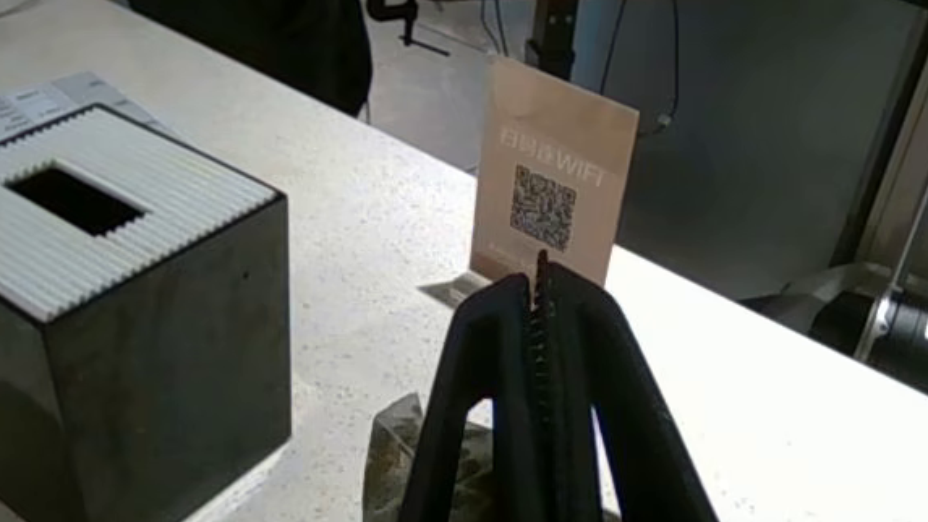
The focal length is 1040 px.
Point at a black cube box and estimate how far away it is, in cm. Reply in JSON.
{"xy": [81, 250], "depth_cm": 44.1}
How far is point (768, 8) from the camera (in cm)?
162.3
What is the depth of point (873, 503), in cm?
56.6
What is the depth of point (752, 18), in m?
1.652
